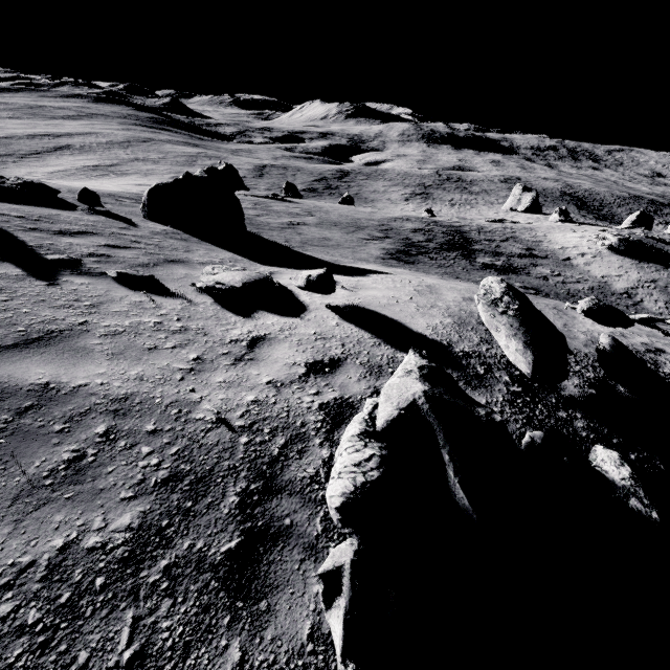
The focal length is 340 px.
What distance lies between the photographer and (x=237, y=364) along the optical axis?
3.92m

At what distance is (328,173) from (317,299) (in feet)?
260

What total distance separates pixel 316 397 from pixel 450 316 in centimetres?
429

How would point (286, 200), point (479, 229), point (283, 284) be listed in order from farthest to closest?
point (479, 229), point (286, 200), point (283, 284)

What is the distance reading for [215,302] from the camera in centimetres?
570

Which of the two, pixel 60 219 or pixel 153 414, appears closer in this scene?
pixel 153 414

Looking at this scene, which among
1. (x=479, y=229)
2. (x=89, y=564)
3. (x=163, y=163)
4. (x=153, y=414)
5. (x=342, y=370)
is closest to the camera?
(x=89, y=564)

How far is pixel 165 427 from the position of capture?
287 centimetres

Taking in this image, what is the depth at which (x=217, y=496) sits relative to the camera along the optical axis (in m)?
2.44

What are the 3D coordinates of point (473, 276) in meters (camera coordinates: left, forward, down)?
(-6.25, 15.10, -2.62)

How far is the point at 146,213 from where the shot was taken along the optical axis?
1110cm

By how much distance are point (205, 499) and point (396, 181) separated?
3365 inches

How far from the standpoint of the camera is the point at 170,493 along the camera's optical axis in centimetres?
240

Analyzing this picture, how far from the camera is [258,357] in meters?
4.14

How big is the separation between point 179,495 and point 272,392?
1.33 meters

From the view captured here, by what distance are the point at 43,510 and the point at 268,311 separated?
13.0 feet

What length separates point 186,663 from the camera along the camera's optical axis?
5.51 feet

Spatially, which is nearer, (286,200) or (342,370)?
(342,370)

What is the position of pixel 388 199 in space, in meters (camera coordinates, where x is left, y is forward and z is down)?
(-10.36, 64.38, -26.05)

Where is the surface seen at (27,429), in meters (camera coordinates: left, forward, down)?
(2.33, 2.54, 0.72)

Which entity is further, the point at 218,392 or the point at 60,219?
the point at 60,219

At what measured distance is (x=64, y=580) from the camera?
1858 millimetres

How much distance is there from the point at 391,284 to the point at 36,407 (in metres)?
7.20
